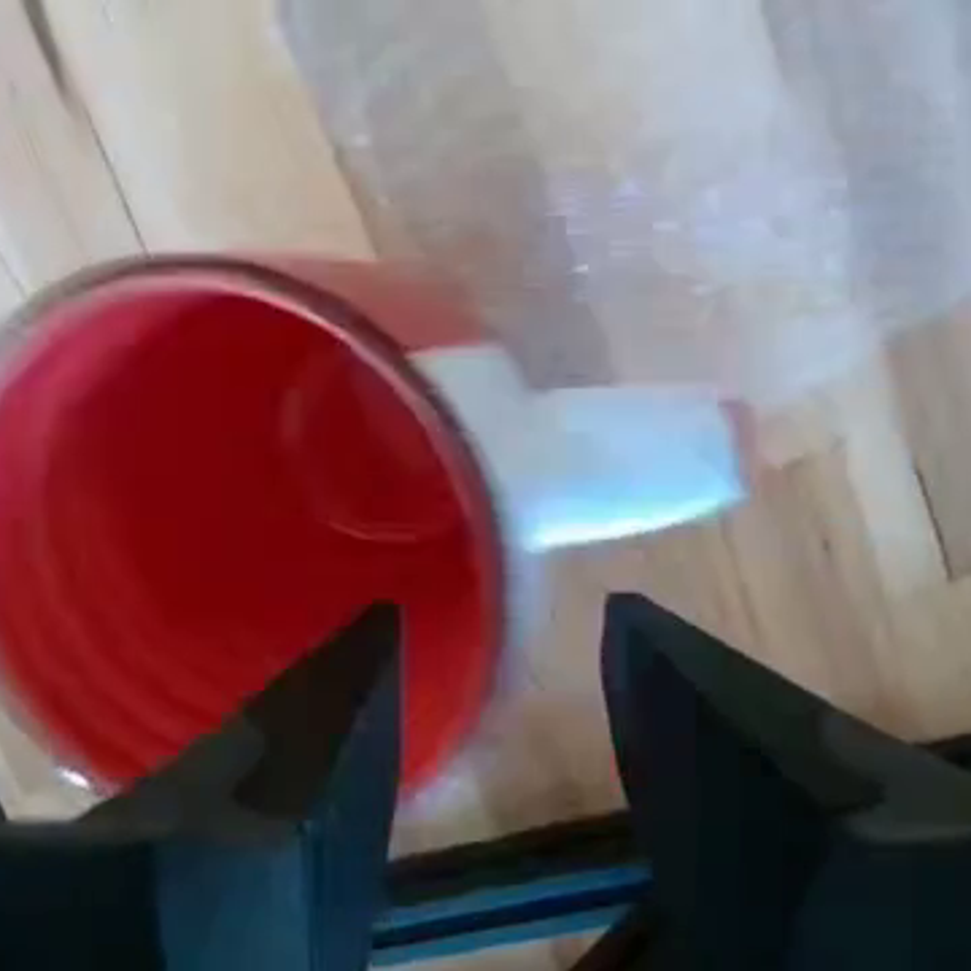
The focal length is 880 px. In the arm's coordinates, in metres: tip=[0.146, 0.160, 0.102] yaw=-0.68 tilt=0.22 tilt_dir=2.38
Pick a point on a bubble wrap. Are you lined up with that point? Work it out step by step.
Bubble wrap: pixel (716, 184)
Spot straight below the gripper: (579, 412)
Offset right in the image ≈ 0.028 m
Offset up in the image ≈ 0.052 m
Image right, in the arm's axes = (cos(yaw), sin(yaw)) = (cos(-0.68), sin(-0.68)) = (0.778, -0.629)
Image up, in the arm's axes = (-sin(yaw), cos(yaw)) = (0.629, 0.778)
Move = offset right × image right + offset up × image up = 0.028 × (0.778, -0.629) + 0.052 × (0.629, 0.778) = (0.054, 0.023) m
New position = tip + move = (0.146, 0.160) + (0.054, 0.023) = (0.200, 0.183) m
Length of the move = √(0.054² + 0.023²) = 0.059 m
Lined up (within 0.02 m)? 0.059 ≥ 0.02, so no
